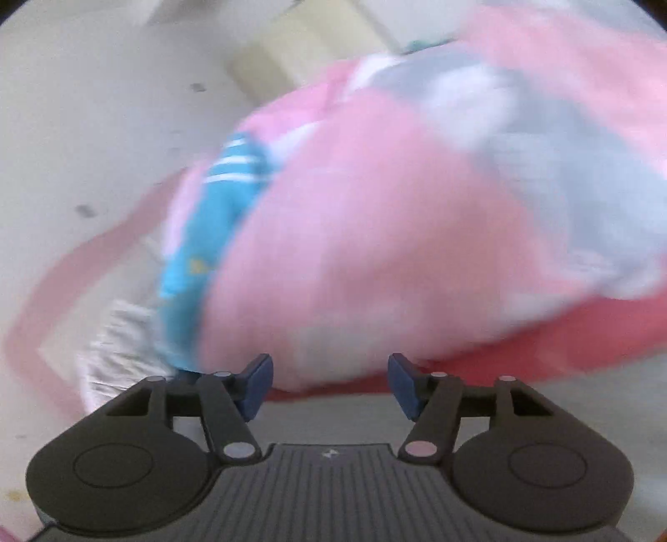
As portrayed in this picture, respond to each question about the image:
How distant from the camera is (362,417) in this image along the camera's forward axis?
27.6 cm

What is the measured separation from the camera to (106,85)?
44.08 inches

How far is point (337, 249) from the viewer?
11.56 inches

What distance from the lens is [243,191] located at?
1.190 ft

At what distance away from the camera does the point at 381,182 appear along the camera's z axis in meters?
0.273

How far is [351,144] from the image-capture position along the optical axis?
29.7cm

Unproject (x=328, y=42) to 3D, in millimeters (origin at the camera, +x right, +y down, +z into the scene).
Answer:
(-7, -1632, 1621)

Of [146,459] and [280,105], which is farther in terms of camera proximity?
[280,105]

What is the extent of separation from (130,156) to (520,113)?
158.5 centimetres

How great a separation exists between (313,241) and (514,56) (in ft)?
0.972

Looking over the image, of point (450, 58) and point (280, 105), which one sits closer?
point (450, 58)

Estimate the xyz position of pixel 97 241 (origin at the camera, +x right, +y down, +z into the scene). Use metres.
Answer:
(-0.937, -0.174, 0.988)

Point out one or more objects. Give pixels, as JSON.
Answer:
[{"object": "red-pink sheet", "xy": [584, 346]}]

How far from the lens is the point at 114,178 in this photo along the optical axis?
1106 millimetres

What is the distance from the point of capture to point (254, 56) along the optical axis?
180.0 centimetres

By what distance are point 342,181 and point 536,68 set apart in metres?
0.237

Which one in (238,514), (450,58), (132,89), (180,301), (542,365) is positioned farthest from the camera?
(132,89)

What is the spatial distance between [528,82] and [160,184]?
1.511 metres
